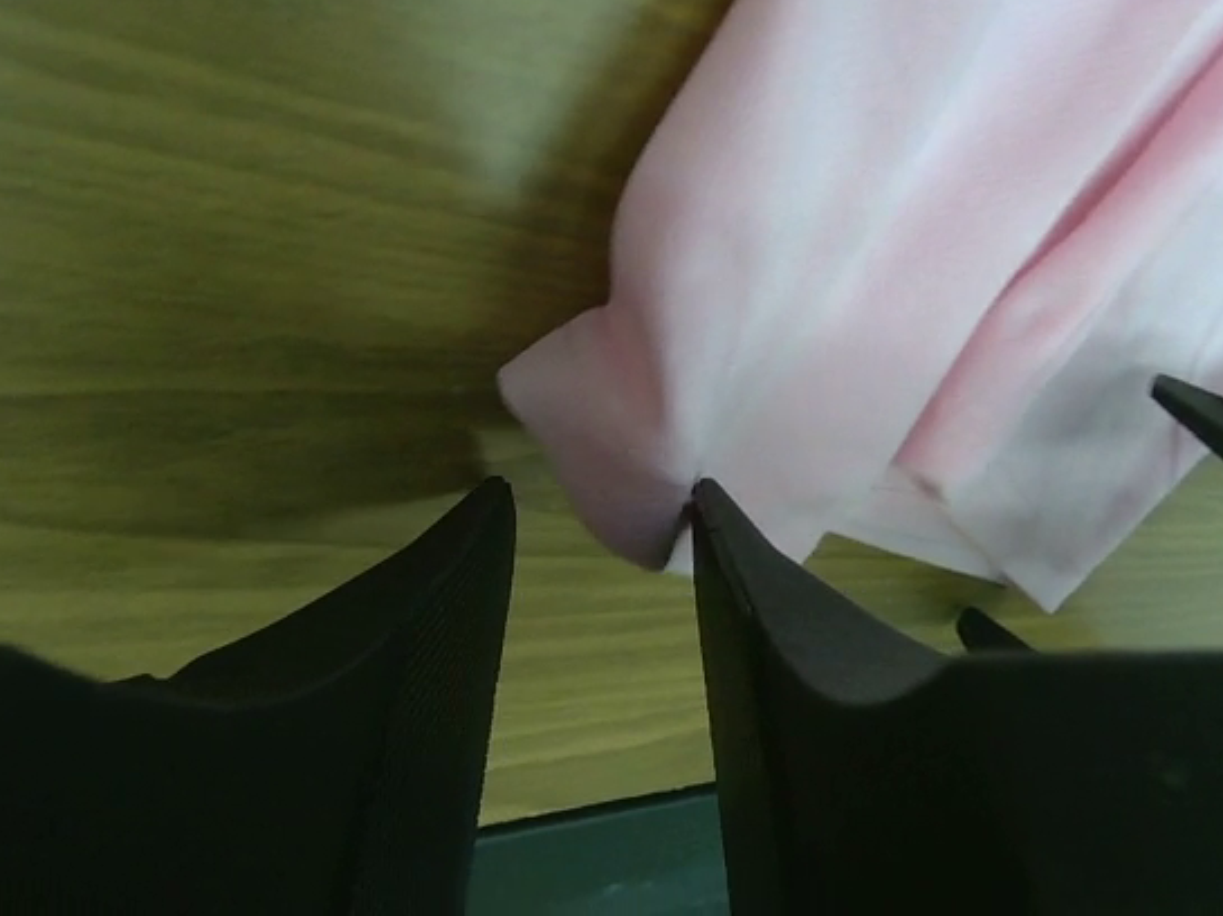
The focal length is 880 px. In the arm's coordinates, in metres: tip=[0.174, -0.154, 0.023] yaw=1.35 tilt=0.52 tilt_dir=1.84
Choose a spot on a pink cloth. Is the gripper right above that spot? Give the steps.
Pink cloth: pixel (995, 162)
Where the gripper would land: (596, 498)
Gap right in the picture ≈ 0.080 m
Gap up in the picture ≈ 0.044 m
Picture right, in the arm's axes = (cos(yaw), sin(yaw)) = (cos(1.35), sin(1.35)) = (0.219, 0.976)
Picture up, in the arm's axes = (-sin(yaw), cos(yaw)) = (-0.976, 0.219)
Move = gap right · picture right + gap up · picture up = 0.080 · (0.219, 0.976) + 0.044 · (-0.976, 0.219) = (-0.025, 0.088) m
New position = tip + move = (0.174, -0.154) + (-0.025, 0.088) = (0.149, -0.066) m
Distance to move = √((-0.025)² + 0.088²) = 0.091 m
Lined up (within 0.02 m)? 0.091 ≥ 0.02, so no
